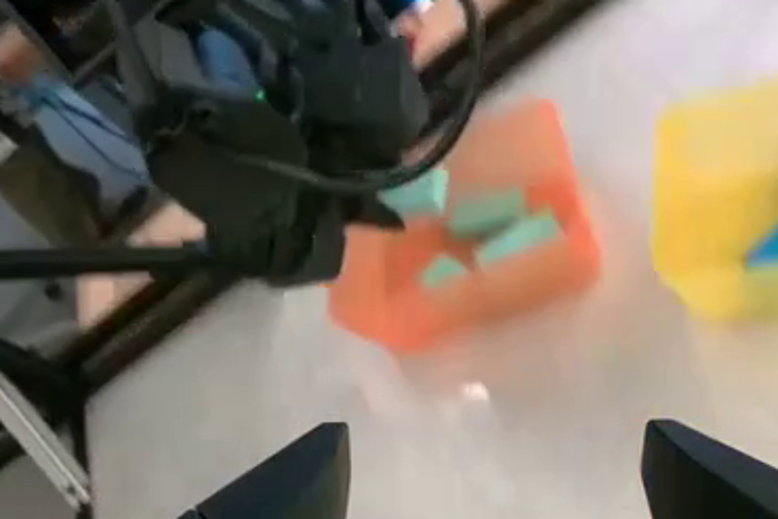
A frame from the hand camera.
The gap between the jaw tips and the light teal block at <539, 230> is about 369mm.
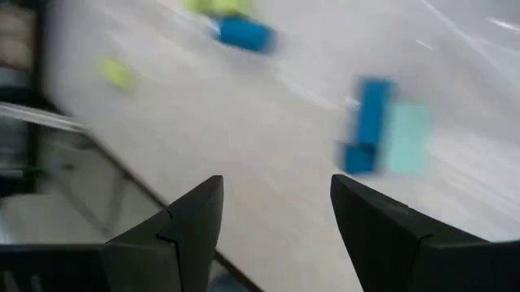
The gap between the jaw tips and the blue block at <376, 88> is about 195mm.
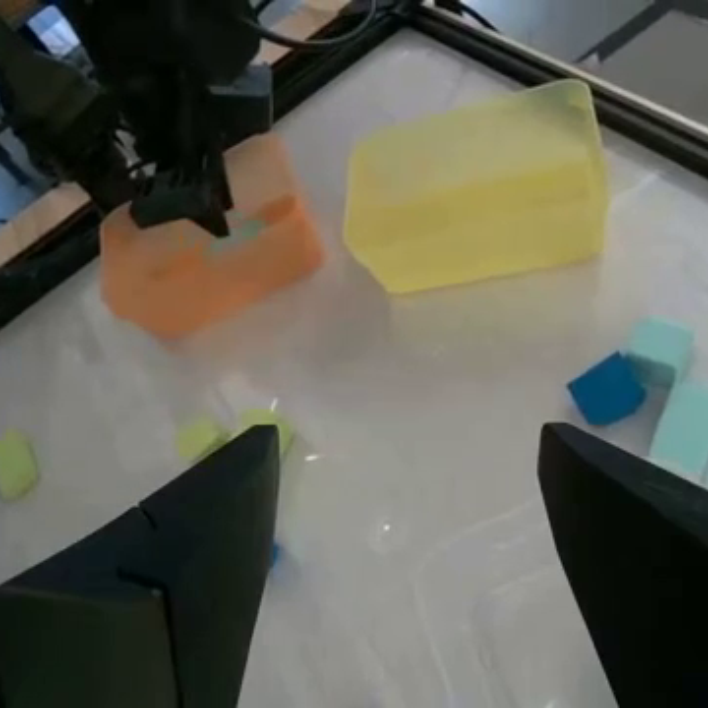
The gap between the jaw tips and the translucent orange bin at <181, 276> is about 439mm.
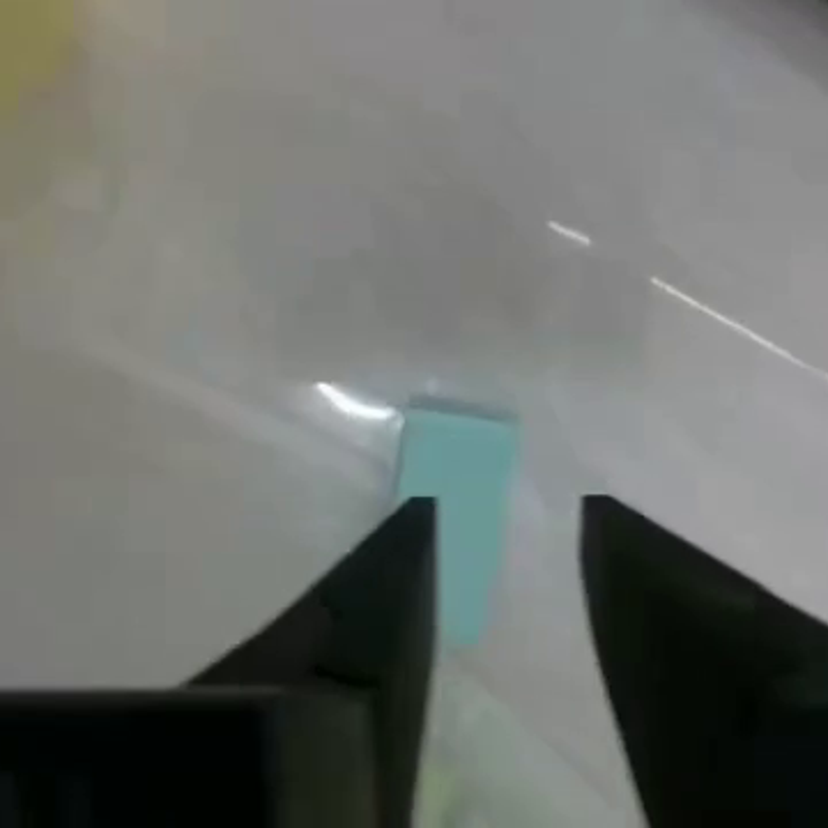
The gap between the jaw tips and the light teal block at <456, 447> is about 97mm.
